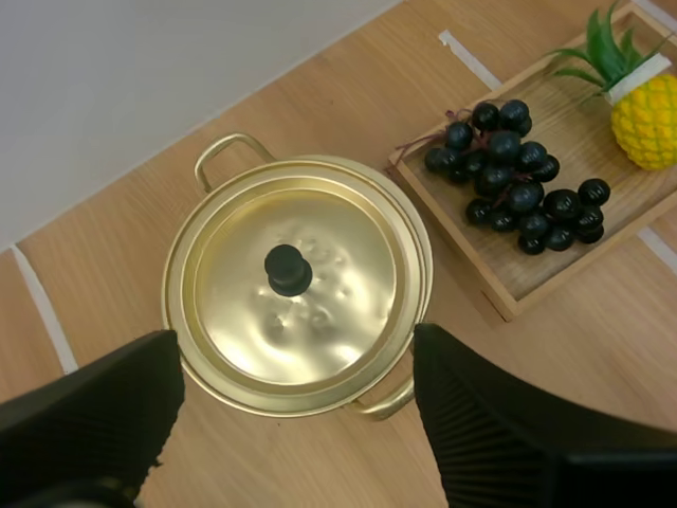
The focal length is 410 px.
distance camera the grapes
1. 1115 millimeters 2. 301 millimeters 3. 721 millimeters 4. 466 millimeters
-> 2.
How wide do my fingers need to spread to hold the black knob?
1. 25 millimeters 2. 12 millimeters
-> 1.
